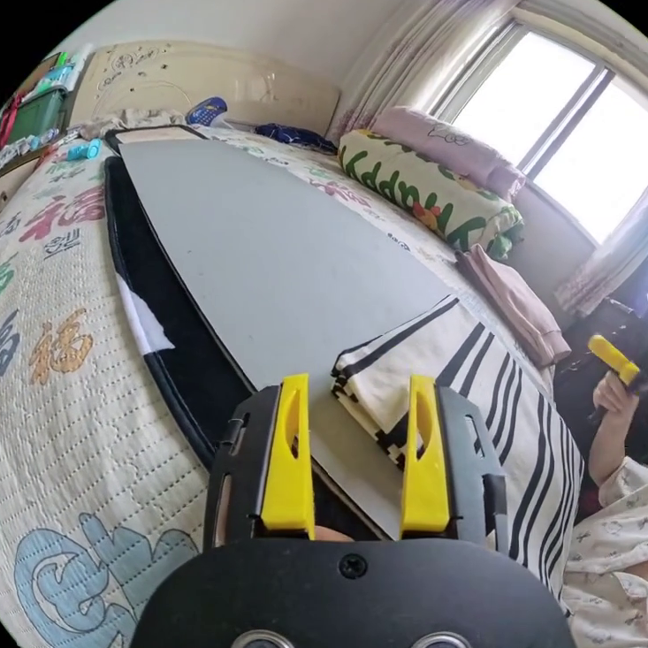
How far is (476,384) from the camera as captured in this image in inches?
12.28

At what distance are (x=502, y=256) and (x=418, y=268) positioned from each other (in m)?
1.120

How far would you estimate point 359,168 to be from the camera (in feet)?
5.265

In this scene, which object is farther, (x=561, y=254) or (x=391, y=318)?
(x=561, y=254)

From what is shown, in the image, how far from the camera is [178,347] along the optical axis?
245mm

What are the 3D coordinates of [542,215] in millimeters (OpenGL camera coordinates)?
(1717, 1010, -1459)

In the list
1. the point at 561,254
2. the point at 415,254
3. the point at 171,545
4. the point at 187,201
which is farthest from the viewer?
the point at 561,254

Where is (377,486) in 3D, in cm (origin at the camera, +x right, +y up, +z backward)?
(4.8, -15.6, -20.2)

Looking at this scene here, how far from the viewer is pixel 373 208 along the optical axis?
3.632 ft

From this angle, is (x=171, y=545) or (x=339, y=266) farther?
(x=339, y=266)

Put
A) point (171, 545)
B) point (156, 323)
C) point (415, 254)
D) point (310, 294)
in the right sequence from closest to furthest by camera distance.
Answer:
point (171, 545), point (156, 323), point (310, 294), point (415, 254)

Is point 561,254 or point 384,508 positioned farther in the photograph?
point 561,254

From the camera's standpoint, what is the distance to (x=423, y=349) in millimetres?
319

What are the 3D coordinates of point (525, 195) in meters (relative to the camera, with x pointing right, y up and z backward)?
(1.610, 1.188, -1.531)

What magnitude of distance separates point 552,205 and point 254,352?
8.113 ft

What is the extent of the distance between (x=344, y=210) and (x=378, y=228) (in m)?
0.133

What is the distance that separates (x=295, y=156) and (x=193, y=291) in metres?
1.667

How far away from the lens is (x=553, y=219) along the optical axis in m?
1.399

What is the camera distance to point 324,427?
0.767 feet

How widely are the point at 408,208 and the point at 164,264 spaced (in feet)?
5.017

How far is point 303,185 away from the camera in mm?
912

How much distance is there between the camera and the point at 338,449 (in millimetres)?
220

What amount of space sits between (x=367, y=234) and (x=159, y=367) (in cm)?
64.7
